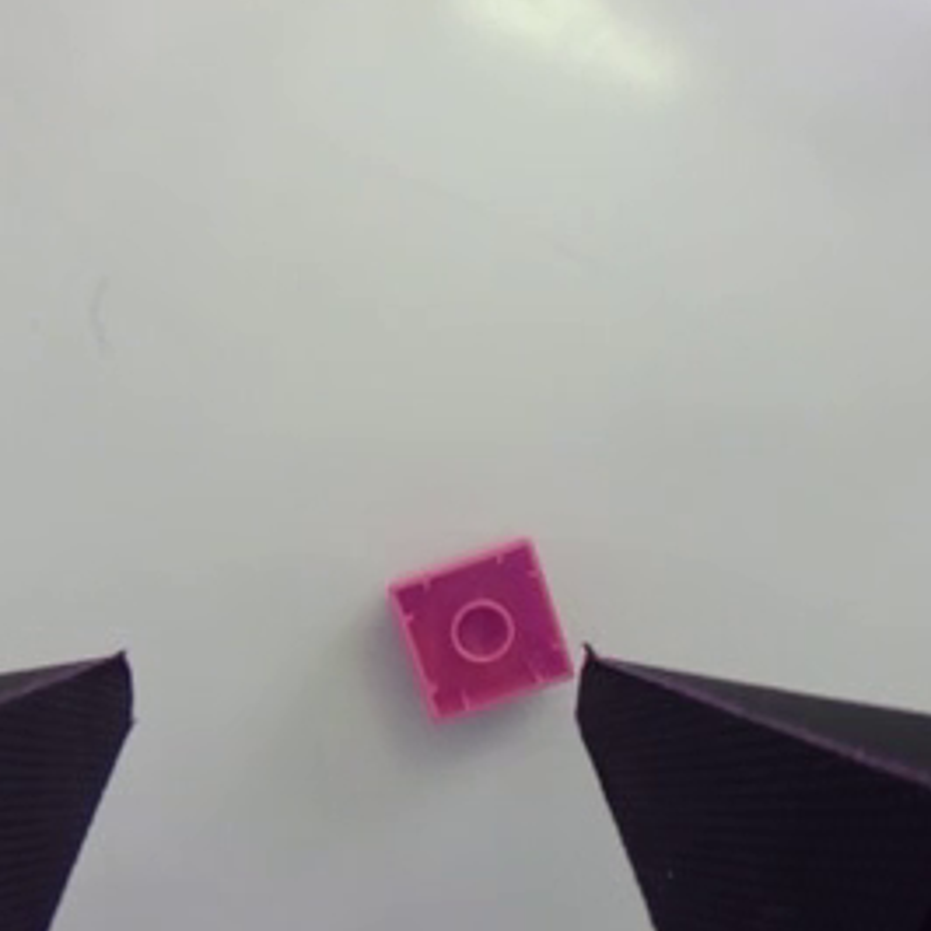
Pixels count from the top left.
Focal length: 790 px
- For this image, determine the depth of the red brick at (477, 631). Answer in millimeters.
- 164 mm, roughly.
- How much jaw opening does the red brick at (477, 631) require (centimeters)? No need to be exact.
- My estimate is 3 cm.
